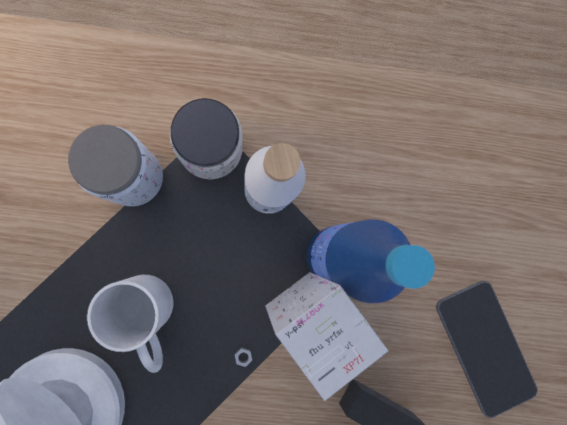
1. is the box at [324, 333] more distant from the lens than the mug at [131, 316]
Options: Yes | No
No
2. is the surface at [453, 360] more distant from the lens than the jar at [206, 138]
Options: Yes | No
Yes
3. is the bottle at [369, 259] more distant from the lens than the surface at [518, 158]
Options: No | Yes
No
